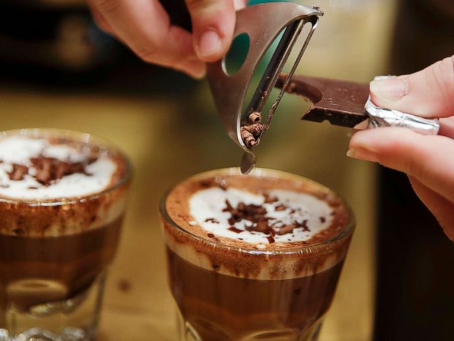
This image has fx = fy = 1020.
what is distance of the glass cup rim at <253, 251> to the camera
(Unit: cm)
40.3
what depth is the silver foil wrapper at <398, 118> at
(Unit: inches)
15.0
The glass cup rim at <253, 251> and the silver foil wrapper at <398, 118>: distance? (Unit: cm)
7.8
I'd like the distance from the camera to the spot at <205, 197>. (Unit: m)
0.456
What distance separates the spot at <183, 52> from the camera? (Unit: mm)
456
